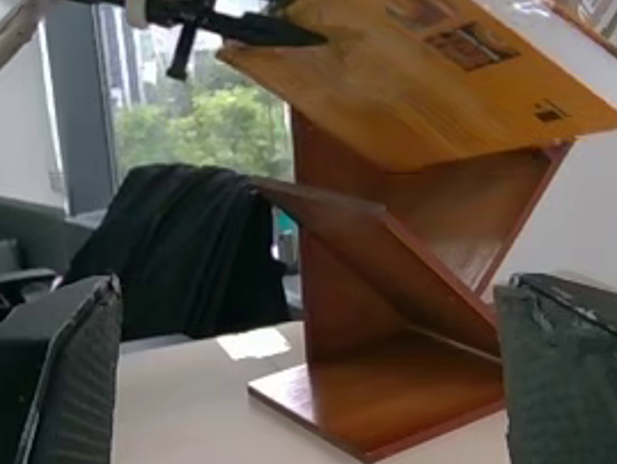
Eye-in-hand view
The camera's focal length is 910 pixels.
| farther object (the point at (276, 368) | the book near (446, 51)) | the point at (276, 368) |
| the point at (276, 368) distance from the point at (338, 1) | 383 mm |
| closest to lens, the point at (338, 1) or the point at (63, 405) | the point at (63, 405) |
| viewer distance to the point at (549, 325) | 89 mm |
